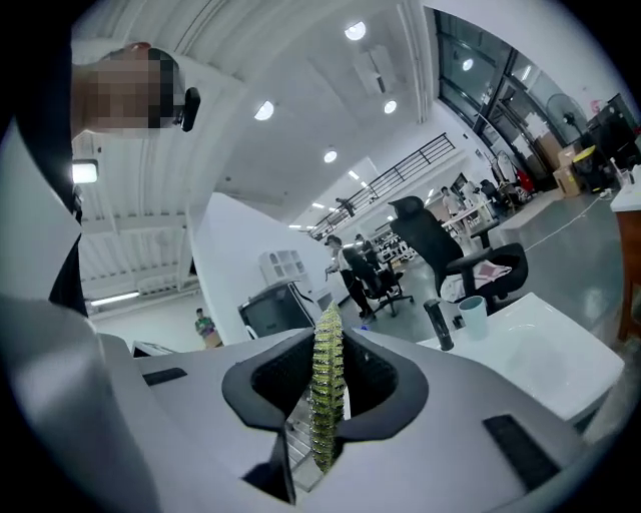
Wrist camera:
Do you think the yellow-green scrubber located at (x=326, y=386) or the point at (x=341, y=150) is closer to the camera? Tell me briefly. The yellow-green scrubber located at (x=326, y=386), it seems.
So how far away from us is the point at (x=315, y=220) in this picture? (in centimeters) Tell me briefly. It's roughly 687 centimeters from the lens.
What's the distance from my viewpoint to the black tap located at (x=436, y=326)? (in centimeters) Tell me briefly. It's 38 centimeters away.
From where this photo was taken, how far away is the point at (x=347, y=188)? (in centimeters) Tell me briefly. Its depth is about 620 centimeters.
Estimate how far the point at (x=361, y=252) lies from the yellow-green scrubber located at (x=326, y=386) in the physical scene. (in centimeters) Tell me briefly. Around 206 centimeters.
how about the point at (x=345, y=217), is it farther than 1200 centimeters from the camera
(yes/no) No.
Quick sanity check: the point at (x=361, y=252) more than 400 centimeters out from the camera? (yes/no) No.
Could you estimate how far the point at (x=423, y=332) is from the camera? (in centimeters) Tell me briefly. It's roughly 123 centimeters from the lens.
